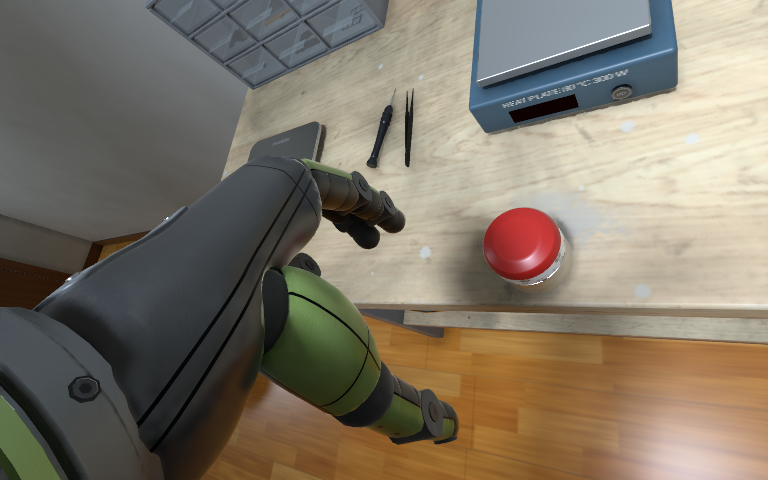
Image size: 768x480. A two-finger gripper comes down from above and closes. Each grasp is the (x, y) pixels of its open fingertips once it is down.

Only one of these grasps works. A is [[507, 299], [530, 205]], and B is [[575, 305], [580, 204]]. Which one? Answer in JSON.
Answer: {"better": "A", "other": "slips"}

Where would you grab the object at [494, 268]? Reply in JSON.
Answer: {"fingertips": [[490, 284], [569, 219]]}

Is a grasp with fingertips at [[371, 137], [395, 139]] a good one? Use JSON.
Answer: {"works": true}

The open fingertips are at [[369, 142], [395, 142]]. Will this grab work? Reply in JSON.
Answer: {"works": true}

